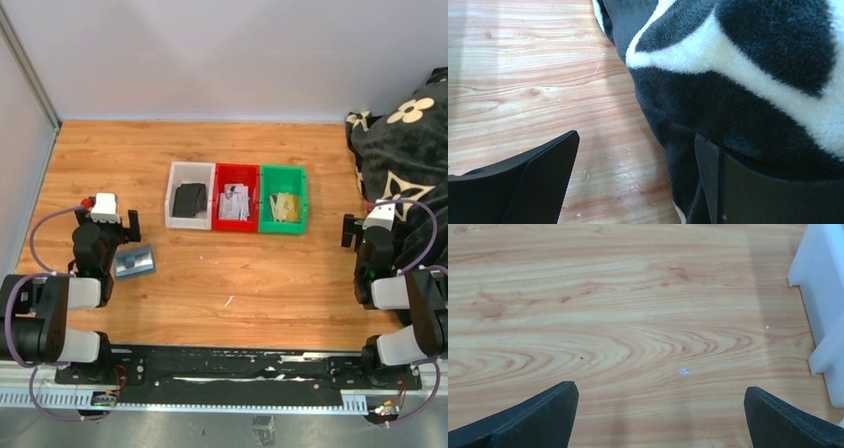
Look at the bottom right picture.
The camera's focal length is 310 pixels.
Estimate depth: pixel column 806, row 244. Tell me briefly.

Pixel column 806, row 244 sits about 10in away.

Say how far pixel column 757, row 379 is from pixel column 740, row 271. Tell me briefly.

They're about 5in apart.

From where the camera stands, is pixel column 728, row 317 or pixel column 757, row 379 closer? Tell me briefly.

Pixel column 757, row 379 sits closer.

closer to camera: pixel column 534, row 301 or pixel column 553, row 239? Tell me briefly.

Pixel column 534, row 301, it seems.

please estimate depth for pixel column 653, row 349
Tell me briefly.

10in.

